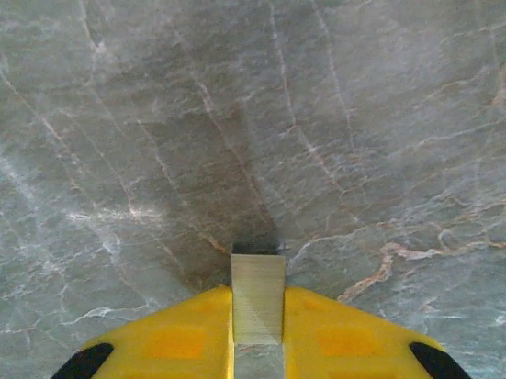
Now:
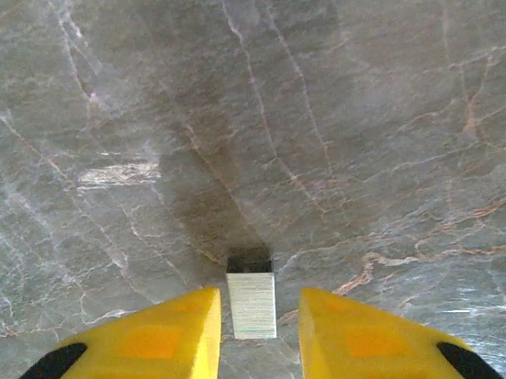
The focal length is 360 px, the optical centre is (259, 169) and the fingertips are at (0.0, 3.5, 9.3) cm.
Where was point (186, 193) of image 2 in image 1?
[193, 164]
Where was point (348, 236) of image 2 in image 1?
[367, 222]
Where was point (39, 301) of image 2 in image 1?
[12, 294]
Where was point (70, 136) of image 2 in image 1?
[70, 91]
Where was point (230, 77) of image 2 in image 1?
[252, 31]
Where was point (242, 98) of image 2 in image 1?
[263, 56]
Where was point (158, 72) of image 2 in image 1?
[174, 22]
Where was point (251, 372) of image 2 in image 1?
out of view
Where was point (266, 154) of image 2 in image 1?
[284, 121]
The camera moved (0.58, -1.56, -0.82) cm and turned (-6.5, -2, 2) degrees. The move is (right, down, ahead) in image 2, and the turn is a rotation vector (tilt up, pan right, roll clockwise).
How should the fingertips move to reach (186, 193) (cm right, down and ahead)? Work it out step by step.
Match in image 1: (193, 164)
Lens distortion: small
Corrected for the turn = (193, 164) rotated by (6.5, 2, -2) degrees = (205, 125)
Shift in y = 125 - 193 = -68 px
Pixels from centre = 125 - 169 = -44 px
Depth = (focal length · move down - pixels from centre · move ahead) / shift = (360 · (-1.56) - (-44) · (-0.82)) / (-68) = (-561.6 - 36.08) / (-68) = -597.68 / (-68) = 8.8 cm
Right of the camera = (x - centre x) · depth / focal length = (186 - 259) · 8.8 / 360 = -1.8 cm
Down from the camera = (y - centre y) · depth / focal length = (193 - 169) · 8.8 / 360 = 0.6 cm
Offset = (right, down, depth) - fingertips = (-1.8, 0.6, 8.8) - (0.0, 3.5, 9.3) = (-1.8, -2.9, -0.5) cm
If I closed now, would that point be between the fingertips? no
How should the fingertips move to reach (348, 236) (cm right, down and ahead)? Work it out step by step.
Match in image 1: (367, 222)
Lens distortion: small
Corrected for the turn = (367, 222) rotated by (6.5, 2, -2) degrees = (381, 177)
Shift in y = 177 - 236 = -59 px
Pixels from centre = 177 - 169 = 8 px
Depth = (focal length · move down - pixels from centre · move ahead) / shift = (360 · (-1.56) - 8 · (-0.82)) / (-59) = (-561.6 - (-6.56)) / (-59) = -555.04 / (-59) = 9.4 cm
Right of the camera = (x - centre x) · depth / focal length = (348 - 259) · 9.4 / 360 = 2.3 cm
Down from the camera = (y - centre y) · depth / focal length = (236 - 169) · 9.4 / 360 = 1.7 cm
Offset = (right, down, depth) - fingertips = (2.3, 1.7, 9.4) - (0.0, 3.5, 9.3) = (2.3, -1.8, 0.1) cm
If I closed now, would that point be between the fingertips? maybe
